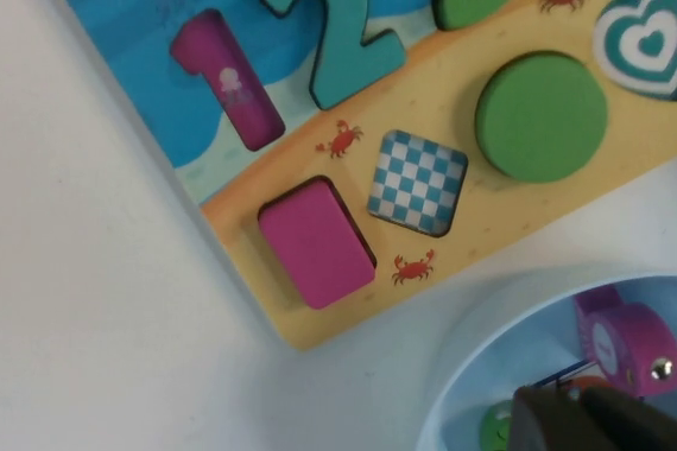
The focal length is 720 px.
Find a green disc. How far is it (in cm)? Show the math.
Position in the image: (542, 113)
Edge pixels: (476, 118), (608, 118)
Size in pixels = 608 - 476 = 132 px
Actual size ≈ 3.4 cm
Distance = focal length * actual size / size in pixels = 720 * 3.4 / 132 = 18.5 cm
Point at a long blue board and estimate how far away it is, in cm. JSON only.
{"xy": [440, 128], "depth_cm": 19.8}
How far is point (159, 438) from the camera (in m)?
0.23
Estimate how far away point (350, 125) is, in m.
0.20
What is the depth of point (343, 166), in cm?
20.0
